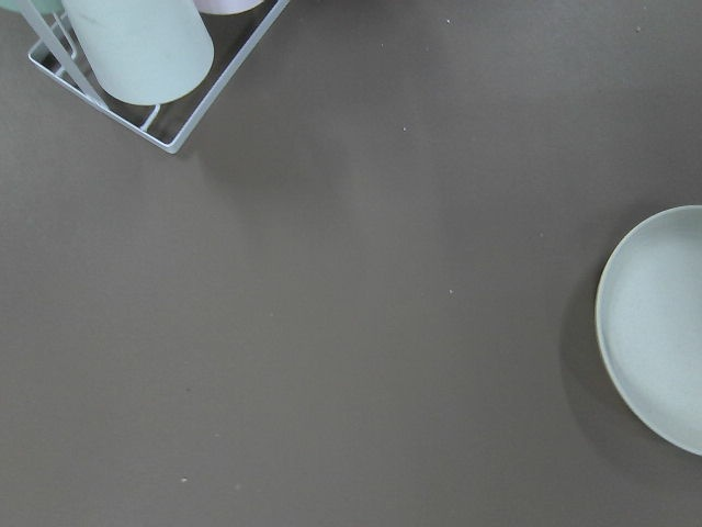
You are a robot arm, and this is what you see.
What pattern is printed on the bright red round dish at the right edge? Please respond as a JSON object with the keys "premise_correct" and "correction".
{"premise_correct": false, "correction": "The round dish at the right edge is pale and plain, not bright red, and no printed pattern is visible on it."}

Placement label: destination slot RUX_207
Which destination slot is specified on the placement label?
The specified destination slot is RUX_207.

What's the distance to the spot at pixel [565, 339] from the camera position (centimeters)?
41.0

The cup rack seen at [168, 144] is how far from the spot at pixel [565, 339] (centimeters)?
35.9

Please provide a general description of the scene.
The photograph looks down on a dark grey-brown surface scattered with a few tiny light specks. A light-coloured wire rack holding pale cup-like items extends into the upper left corner, while a pale round dish is partly visible at the right edge. The area between them is largely empty.

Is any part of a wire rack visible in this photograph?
Yes, part of one is visible.

